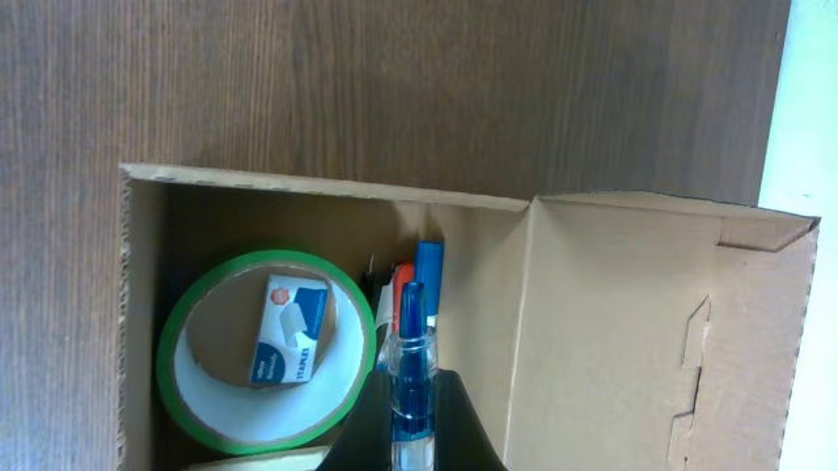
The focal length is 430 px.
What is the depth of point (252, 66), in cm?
21.3
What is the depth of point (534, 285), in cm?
17.3
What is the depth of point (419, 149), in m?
0.26
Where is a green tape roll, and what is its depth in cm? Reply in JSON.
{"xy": [237, 419], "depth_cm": 19.3}
